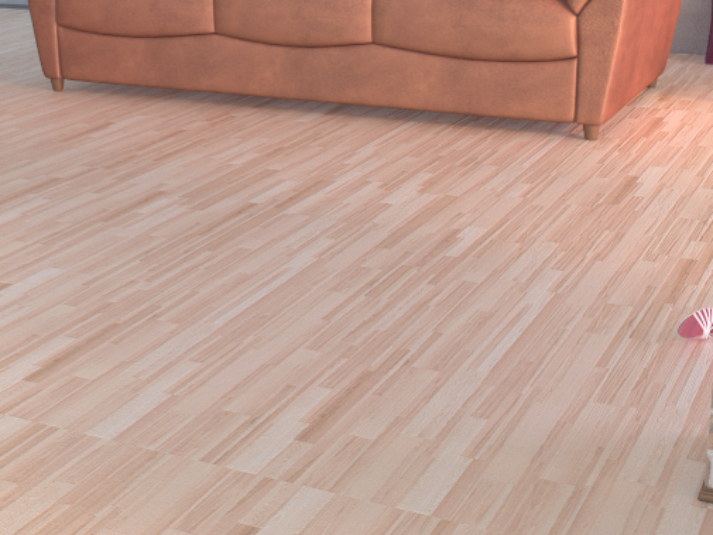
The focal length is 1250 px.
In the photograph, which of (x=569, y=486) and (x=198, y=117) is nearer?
(x=569, y=486)

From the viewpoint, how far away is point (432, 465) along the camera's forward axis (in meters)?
1.84

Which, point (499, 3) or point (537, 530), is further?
point (499, 3)

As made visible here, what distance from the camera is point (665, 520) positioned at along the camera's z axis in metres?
1.70

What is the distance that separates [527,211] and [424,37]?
93 cm

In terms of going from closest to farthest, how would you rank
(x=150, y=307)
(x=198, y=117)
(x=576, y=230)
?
1. (x=150, y=307)
2. (x=576, y=230)
3. (x=198, y=117)

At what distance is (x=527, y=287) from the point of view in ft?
8.28

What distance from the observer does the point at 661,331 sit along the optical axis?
91.0 inches

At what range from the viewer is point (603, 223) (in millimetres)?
2914

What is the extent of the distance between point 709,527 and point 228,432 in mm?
709

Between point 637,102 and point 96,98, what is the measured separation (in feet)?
6.01

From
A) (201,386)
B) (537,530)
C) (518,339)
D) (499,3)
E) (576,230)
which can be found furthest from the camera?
(499,3)

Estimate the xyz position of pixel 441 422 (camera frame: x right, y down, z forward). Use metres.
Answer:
(0.13, 0.24, 1.96)

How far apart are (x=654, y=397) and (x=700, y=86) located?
257 centimetres

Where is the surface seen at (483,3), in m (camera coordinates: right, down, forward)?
(0.37, -0.77, 3.62)

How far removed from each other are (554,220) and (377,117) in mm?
1159

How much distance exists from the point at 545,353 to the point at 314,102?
2151mm

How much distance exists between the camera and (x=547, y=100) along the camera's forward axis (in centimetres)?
365

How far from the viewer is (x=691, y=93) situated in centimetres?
426

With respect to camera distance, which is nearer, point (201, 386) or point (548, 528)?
point (548, 528)

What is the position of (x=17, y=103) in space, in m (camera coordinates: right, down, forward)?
(-1.16, -0.56, 4.22)

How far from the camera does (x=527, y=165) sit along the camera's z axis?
340 centimetres

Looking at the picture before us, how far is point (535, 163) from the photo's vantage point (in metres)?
3.43
